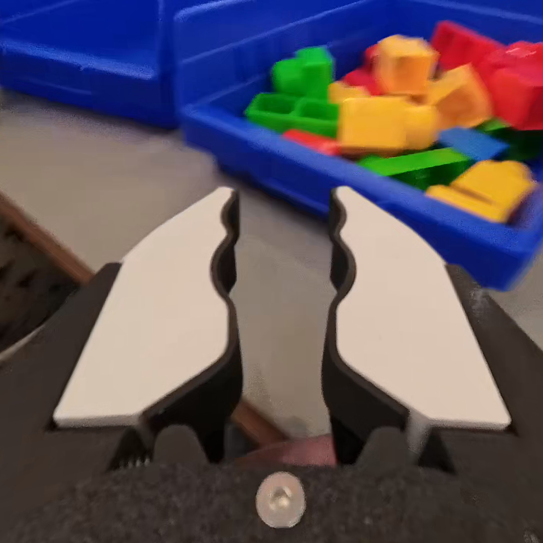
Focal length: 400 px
[INFO] estimated 3D distance, the point at <247, 314> to the point at <335, 210>: 95mm.
[INFO] range to the point at <335, 210>: 117mm.
[INFO] the point at <44, 197> distance from viewpoint: 256mm.
[INFO] distance camera to the point at <22, 335>: 682mm.
[INFO] farther from viewpoint the point at <109, 325> vs the point at <247, 314>: The point at <247, 314>.
